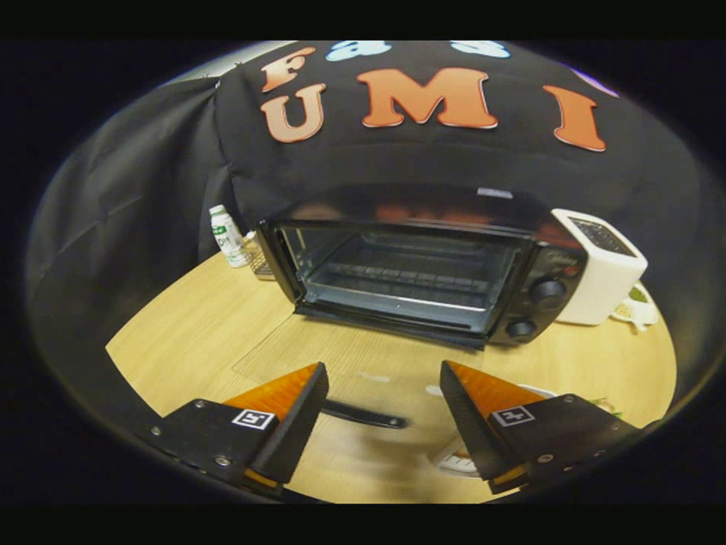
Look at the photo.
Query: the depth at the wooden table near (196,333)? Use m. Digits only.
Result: 0.398
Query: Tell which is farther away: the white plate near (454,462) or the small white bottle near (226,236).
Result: small white bottle
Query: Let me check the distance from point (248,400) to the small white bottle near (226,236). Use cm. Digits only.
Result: 56.7
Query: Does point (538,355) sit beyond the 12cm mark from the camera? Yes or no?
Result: Yes
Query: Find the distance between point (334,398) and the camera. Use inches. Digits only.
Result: 10.6
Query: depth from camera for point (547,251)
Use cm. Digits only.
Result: 16.4
